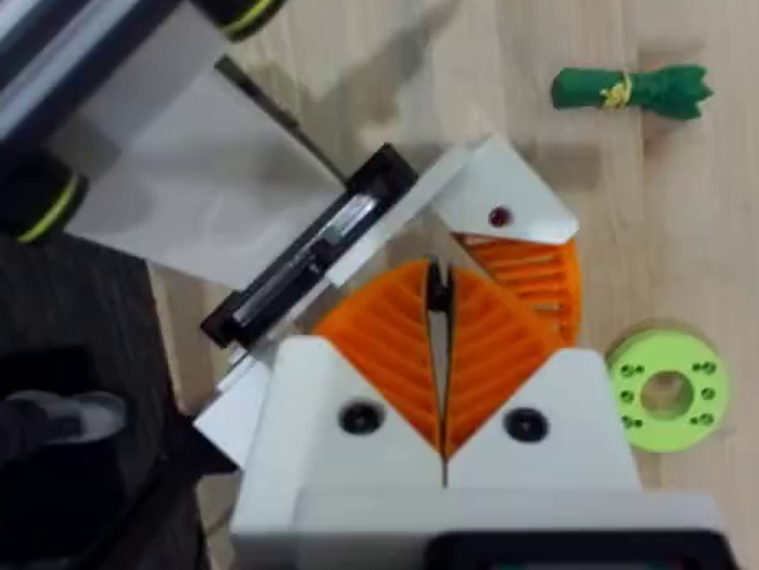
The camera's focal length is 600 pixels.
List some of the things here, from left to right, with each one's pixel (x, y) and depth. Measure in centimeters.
lime green ring: [643, 355]; 41.7 cm
green cloth bundle: [673, 92]; 37.9 cm

